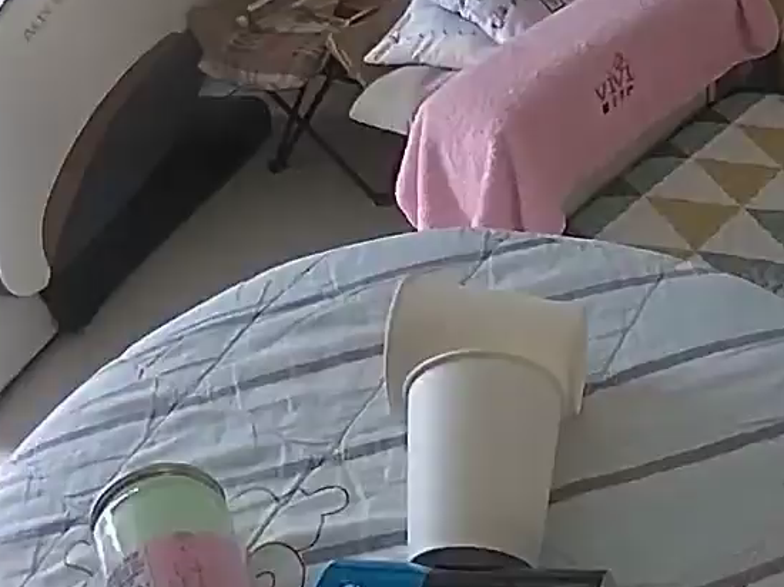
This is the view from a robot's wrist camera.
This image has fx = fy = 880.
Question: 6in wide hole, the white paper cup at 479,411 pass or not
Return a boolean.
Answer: true

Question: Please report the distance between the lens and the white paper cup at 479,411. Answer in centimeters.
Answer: 35.9cm

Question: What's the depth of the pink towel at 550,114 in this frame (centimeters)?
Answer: 97.2cm

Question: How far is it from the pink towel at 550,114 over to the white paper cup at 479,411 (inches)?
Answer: 27.5in

